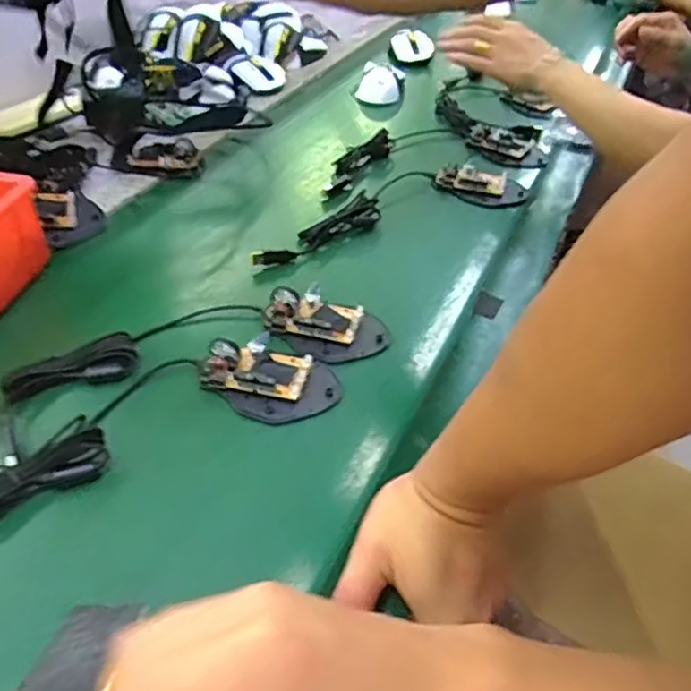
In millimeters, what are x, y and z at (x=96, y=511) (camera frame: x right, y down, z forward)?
(-164, 109, 426)

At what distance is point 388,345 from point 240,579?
222 mm

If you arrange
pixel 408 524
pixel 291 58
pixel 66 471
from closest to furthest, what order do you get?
pixel 408 524
pixel 66 471
pixel 291 58

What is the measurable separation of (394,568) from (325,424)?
0.449 ft

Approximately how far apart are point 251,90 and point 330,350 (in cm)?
56.6

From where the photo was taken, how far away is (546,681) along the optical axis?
238 mm

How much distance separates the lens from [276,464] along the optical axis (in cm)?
46.0

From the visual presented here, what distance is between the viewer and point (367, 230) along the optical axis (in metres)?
0.70

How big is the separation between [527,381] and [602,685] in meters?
0.12

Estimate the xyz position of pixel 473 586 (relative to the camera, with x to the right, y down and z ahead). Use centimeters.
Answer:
(7.4, 14.0, 37.4)

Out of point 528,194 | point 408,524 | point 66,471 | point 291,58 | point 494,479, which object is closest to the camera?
point 494,479

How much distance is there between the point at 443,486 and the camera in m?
0.37

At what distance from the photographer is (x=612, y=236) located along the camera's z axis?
21.0cm

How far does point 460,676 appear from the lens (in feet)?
0.74

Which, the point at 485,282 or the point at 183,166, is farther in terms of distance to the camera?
the point at 183,166

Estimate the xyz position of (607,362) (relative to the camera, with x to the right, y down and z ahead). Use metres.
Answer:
(0.093, 0.006, 0.230)

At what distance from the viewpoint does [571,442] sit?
28.1 cm

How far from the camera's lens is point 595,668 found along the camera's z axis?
9.93 inches

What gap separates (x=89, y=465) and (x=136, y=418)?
54 millimetres

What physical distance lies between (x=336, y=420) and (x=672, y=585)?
285mm

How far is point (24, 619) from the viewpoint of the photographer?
37.7 cm

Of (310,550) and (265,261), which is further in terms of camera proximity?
(265,261)
